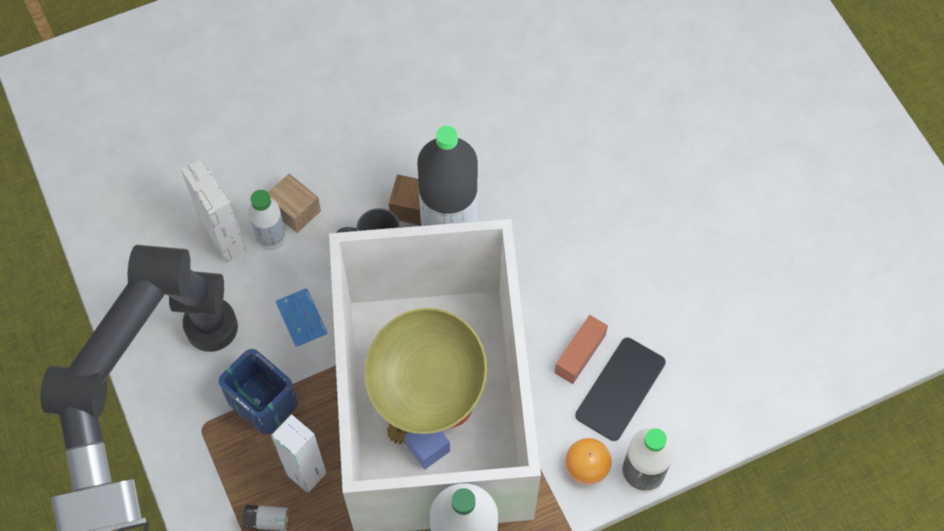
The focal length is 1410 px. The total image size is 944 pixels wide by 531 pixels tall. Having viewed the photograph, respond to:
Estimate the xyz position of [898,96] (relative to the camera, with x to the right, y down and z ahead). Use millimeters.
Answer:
(1010, -401, 3329)

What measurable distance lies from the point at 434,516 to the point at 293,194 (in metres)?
0.648

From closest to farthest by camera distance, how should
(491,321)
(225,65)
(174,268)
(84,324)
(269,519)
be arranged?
(174,268)
(269,519)
(491,321)
(225,65)
(84,324)

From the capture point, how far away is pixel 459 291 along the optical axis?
7.173 ft

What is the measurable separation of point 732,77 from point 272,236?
0.819 m

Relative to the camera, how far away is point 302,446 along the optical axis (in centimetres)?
190.4

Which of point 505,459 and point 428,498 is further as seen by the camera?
point 505,459

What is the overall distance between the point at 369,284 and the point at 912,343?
2.757ft

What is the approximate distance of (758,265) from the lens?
222.1 centimetres

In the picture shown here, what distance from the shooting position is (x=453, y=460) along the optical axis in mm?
2080

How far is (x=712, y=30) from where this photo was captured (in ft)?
7.912

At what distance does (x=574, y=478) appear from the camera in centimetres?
203.6

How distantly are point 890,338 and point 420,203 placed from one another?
75.3cm

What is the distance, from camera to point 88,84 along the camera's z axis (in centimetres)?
236.3

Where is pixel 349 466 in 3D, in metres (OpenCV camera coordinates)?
(-0.162, 0.265, 1.851)

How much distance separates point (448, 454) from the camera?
2.084 m

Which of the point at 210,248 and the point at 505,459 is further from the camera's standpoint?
the point at 210,248
